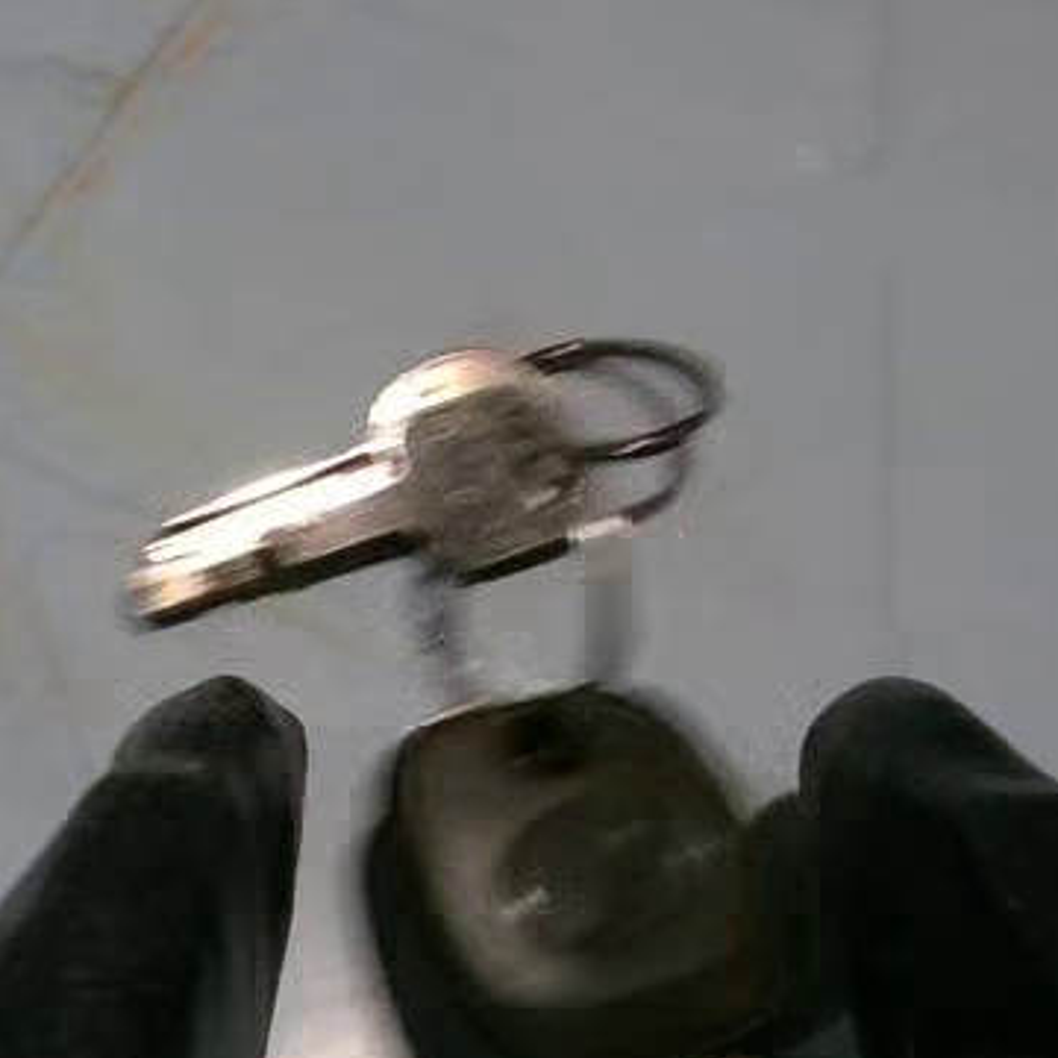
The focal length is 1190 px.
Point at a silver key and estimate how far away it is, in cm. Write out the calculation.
Location: (459, 471)
Endpoints: (127, 577), (562, 432)
Span in pixels = sqrt((562 - 127)^2 + (577 - 432)^2) = 459 px
Real span: about 5.1 cm
Depth = focal length * real span / span in pixels = 1190 * 5.1 / 459 = 13.2 cm
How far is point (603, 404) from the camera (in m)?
0.140
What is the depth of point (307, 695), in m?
0.115
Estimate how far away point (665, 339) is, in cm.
14.9
